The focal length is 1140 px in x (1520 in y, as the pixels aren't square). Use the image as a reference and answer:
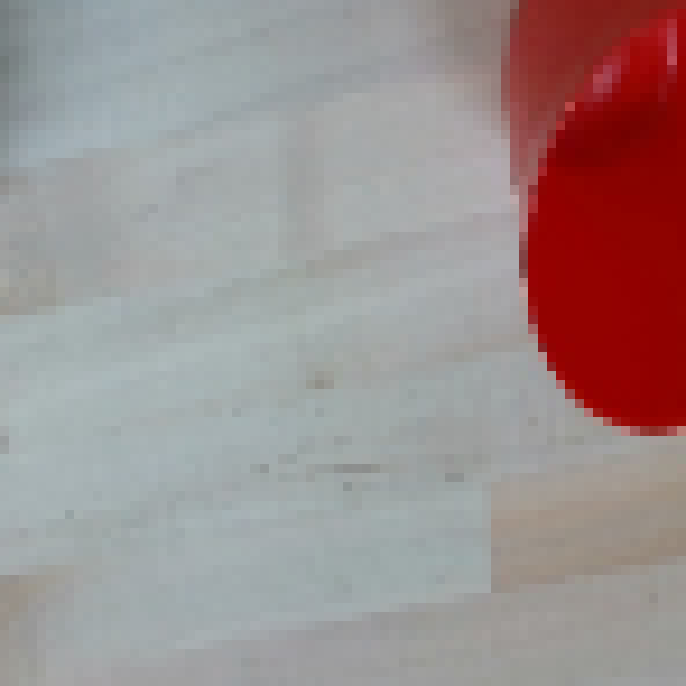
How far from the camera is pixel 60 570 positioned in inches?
14.26

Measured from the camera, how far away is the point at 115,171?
32.4 centimetres

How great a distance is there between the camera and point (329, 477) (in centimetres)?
35.9

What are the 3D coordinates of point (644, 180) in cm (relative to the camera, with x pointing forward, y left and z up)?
(30.7, -7.8, 3.1)

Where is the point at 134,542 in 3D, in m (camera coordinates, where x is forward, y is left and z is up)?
(0.361, 0.067, -0.048)

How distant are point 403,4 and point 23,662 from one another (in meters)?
0.201

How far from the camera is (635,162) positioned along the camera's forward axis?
1.025 ft

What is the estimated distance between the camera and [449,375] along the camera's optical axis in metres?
0.352

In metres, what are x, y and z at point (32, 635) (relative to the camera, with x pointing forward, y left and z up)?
(0.370, 0.102, -0.072)

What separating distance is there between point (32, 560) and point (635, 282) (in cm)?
19.6

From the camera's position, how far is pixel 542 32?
11.17 inches

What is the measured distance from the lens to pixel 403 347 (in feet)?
1.144

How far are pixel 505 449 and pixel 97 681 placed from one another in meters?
0.147

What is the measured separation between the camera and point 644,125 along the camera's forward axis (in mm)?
319

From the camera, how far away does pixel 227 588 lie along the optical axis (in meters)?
0.370

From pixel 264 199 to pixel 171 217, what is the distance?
2.7cm

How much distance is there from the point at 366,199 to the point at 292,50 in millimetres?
39
